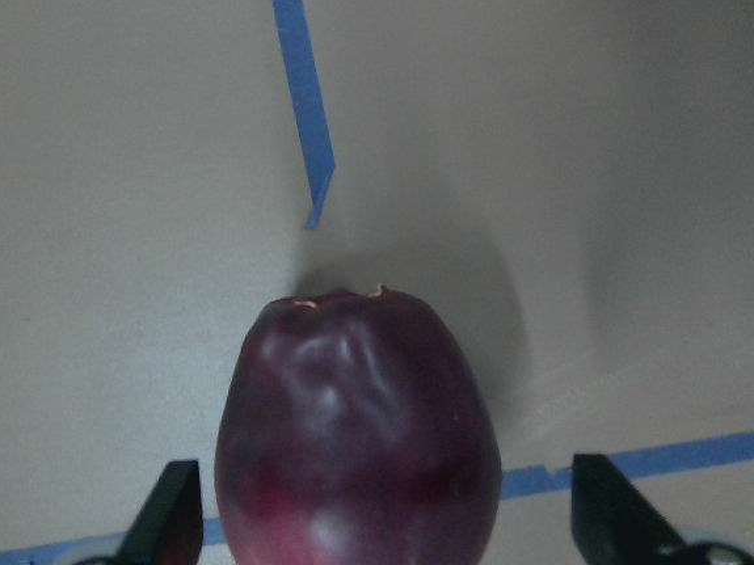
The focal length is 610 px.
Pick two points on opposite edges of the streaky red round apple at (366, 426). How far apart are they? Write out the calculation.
Actual size ≈ 7.8 cm
Edges: (220, 426), (492, 426)
Apparent size = 492 - 220 = 272 px
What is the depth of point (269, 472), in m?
0.16
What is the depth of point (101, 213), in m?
0.21
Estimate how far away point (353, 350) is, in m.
0.16
